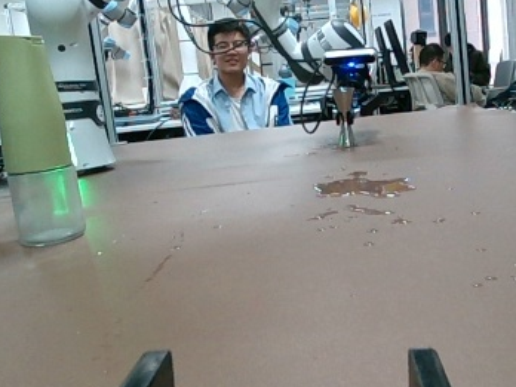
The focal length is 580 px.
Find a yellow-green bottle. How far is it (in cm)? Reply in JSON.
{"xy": [37, 160], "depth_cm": 62.1}
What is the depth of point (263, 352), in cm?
33.8
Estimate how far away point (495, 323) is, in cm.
34.3
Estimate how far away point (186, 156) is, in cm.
133.8
